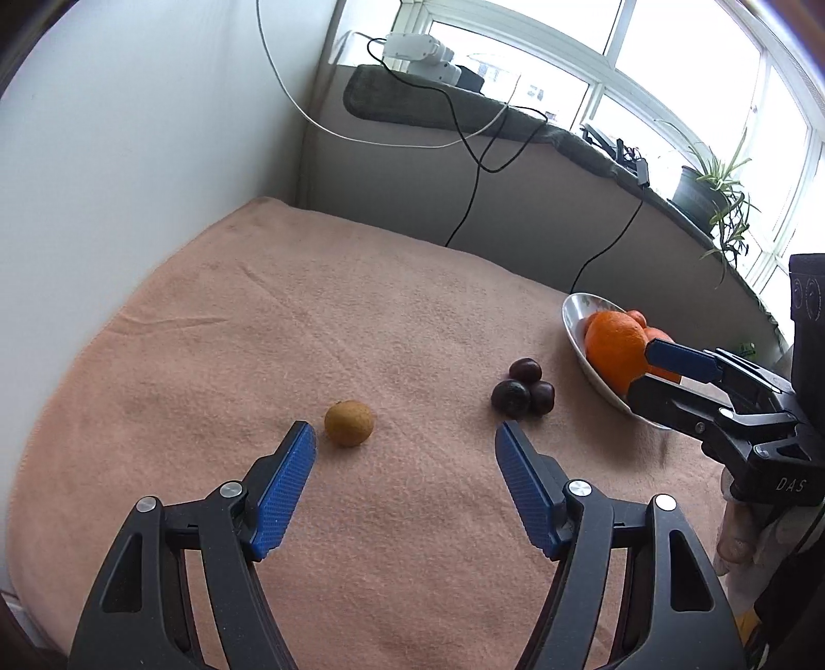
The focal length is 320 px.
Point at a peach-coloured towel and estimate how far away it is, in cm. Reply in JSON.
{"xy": [405, 562], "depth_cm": 12.7}
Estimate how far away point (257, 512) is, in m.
0.065
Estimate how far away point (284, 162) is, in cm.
37.7
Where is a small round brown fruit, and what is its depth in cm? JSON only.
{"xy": [348, 422], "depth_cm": 15.4}
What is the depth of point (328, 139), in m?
0.401
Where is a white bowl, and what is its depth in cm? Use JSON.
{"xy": [580, 305], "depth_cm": 30.7}
